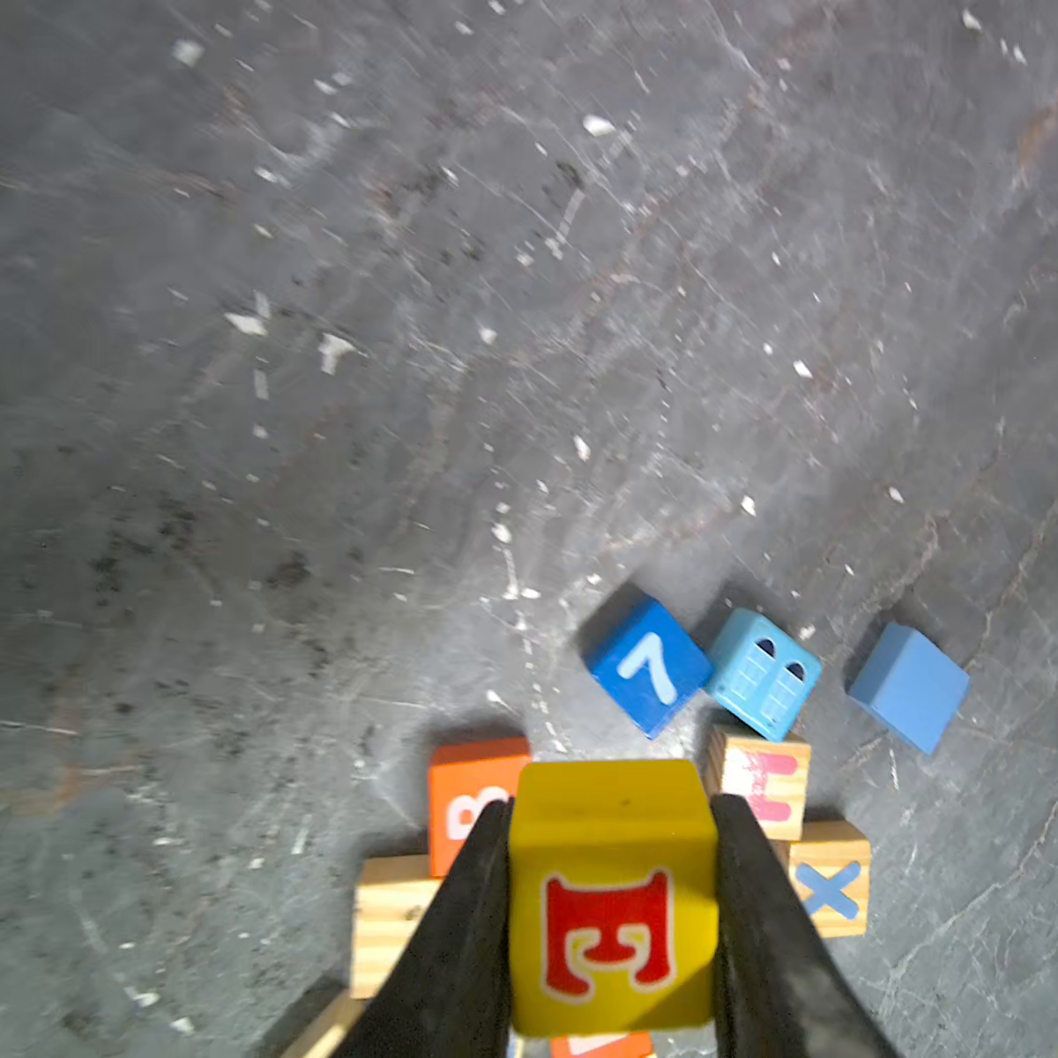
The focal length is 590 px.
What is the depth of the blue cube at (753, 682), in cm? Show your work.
True size ≈ 2.8 cm
Edges: (733, 713), (786, 634)
Size in pixels = sqrt((786 - 733)^2 + (713 - 634)^2) = 95 px
Depth = focal length * true size / size in pixels = 590 * 2.8 / 95 = 17.4 cm
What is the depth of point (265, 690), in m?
0.171
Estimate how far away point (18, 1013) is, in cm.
15.7
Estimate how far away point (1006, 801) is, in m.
0.224
